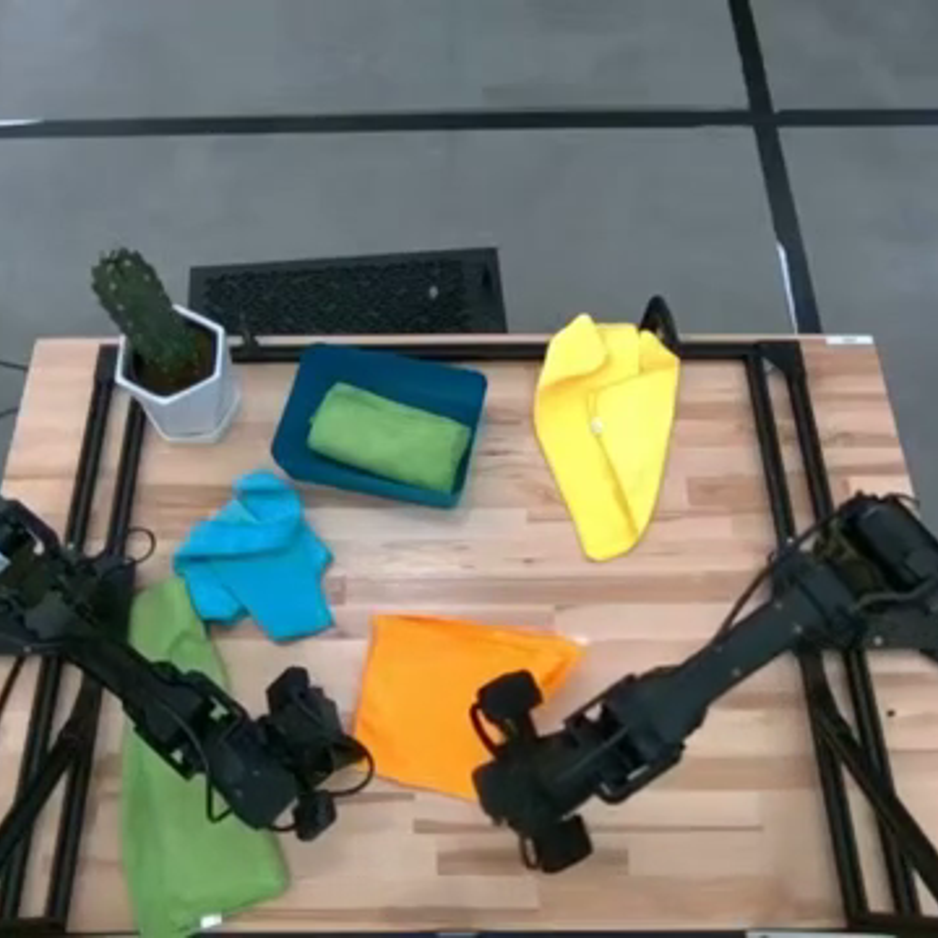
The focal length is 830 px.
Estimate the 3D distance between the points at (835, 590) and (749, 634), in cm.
7.3
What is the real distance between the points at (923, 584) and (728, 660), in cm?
16.0
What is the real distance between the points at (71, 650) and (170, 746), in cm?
16.5
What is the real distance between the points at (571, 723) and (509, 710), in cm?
11.9
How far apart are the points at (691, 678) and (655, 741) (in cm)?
6.0
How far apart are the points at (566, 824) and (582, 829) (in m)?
0.020
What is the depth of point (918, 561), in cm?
64.8
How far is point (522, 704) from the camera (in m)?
0.837
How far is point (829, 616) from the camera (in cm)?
63.0
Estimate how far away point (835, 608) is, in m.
0.628
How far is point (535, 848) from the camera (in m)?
0.800
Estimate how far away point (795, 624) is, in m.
0.643
